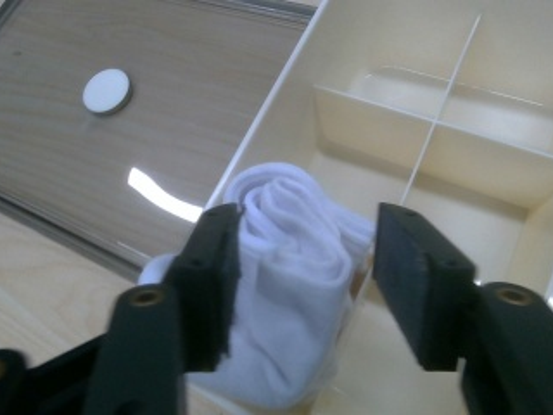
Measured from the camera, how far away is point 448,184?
0.639 ft

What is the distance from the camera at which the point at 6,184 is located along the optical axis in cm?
25.6

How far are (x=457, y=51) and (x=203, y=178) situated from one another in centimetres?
15.5

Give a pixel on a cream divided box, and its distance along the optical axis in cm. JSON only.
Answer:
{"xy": [434, 140], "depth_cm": 16.9}

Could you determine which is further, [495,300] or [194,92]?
[194,92]

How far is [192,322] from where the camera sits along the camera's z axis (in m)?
0.072

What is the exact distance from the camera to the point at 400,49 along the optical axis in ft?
0.683

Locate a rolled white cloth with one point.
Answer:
(289,260)

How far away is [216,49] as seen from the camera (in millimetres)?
258

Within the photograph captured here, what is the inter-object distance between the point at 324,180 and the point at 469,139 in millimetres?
77

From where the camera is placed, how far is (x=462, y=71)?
8.02 inches

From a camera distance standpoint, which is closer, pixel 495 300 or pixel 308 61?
pixel 495 300

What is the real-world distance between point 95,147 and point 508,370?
0.259 m

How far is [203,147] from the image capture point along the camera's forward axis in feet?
0.769

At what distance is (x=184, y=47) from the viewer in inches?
10.42

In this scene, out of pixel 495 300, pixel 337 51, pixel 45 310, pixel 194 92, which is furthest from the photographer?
pixel 194 92

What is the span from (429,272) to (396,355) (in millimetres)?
122

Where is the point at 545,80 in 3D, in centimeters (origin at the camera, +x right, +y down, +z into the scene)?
(13.3, -6.3, 18.5)

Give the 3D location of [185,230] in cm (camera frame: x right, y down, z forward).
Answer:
(-5.3, 1.4, 21.8)
